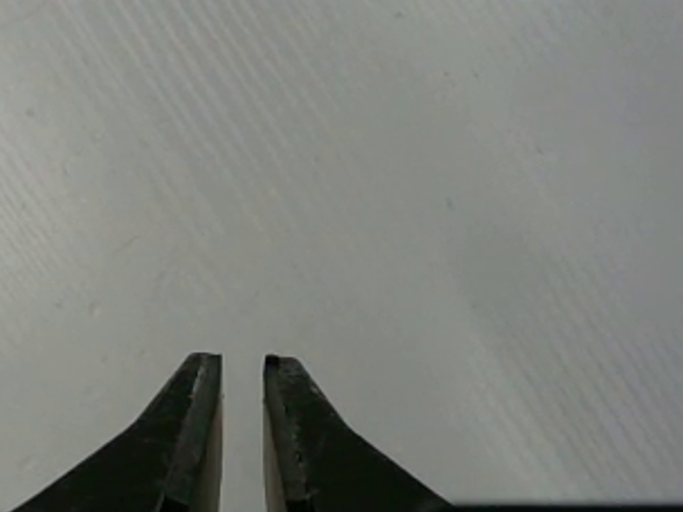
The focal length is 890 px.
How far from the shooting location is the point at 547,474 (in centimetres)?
23.5

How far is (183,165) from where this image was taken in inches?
9.12

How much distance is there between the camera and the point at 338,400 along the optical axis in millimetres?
236

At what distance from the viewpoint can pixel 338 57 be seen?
22.6 centimetres

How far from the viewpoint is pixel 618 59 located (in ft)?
0.727

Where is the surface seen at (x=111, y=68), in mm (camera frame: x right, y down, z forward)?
(-61, -50, 230)

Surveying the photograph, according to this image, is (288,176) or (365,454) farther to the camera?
(288,176)

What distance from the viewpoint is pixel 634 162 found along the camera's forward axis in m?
0.224

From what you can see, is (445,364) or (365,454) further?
(445,364)

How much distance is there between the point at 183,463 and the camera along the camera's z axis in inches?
3.72

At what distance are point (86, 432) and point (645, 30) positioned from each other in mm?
179

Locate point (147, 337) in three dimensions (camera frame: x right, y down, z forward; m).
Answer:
(-0.053, 0.022, 0.238)

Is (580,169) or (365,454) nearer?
(365,454)

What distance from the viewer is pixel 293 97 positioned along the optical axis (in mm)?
228

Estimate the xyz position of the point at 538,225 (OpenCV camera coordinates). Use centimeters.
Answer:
(4.8, -0.8, 22.7)

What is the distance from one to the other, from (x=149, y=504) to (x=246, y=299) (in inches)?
6.03

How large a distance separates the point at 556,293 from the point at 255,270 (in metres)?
0.077

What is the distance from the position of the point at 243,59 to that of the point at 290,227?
45 mm

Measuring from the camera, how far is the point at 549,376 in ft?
0.760

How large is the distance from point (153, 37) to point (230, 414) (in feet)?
0.337

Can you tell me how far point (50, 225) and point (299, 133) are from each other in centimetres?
7.3
